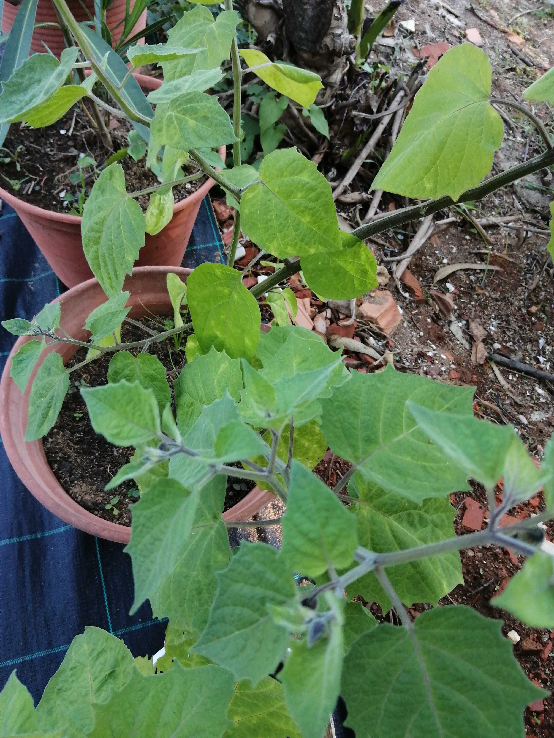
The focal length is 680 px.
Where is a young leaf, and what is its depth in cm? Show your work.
Location: (447, 131)
Opposite edges: (414, 197), (482, 51)
Size in pixels = sqrt((482 - 414)^2 + (197 - 51)^2) = 161 px
Physical size: about 10.2 cm
Depth = focal length * physical size / size in pixels = 680 * 10.2 / 161 = 43.1 cm
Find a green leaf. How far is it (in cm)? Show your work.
Location: (395, 432)
Opposite edges: (336, 389), (467, 486)
Size in pixels = sqrt((467 - 336)^2 + (486 - 389)^2) = 163 px
Physical size: about 9.4 cm
Depth = focal length * physical size / size in pixels = 680 * 9.4 / 163 = 39.2 cm
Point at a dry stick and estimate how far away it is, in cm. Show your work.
Location: (366, 150)
Opposite edges: (334, 199), (403, 91)
Size in pixels = sqrt((403 - 334)^2 + (199 - 91)^2) = 128 px
Physical size: about 16.8 cm
Depth = focal length * physical size / size in pixels = 680 * 16.8 / 128 = 89.2 cm
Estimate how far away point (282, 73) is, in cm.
49.9
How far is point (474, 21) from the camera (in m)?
1.154
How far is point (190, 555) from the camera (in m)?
0.413
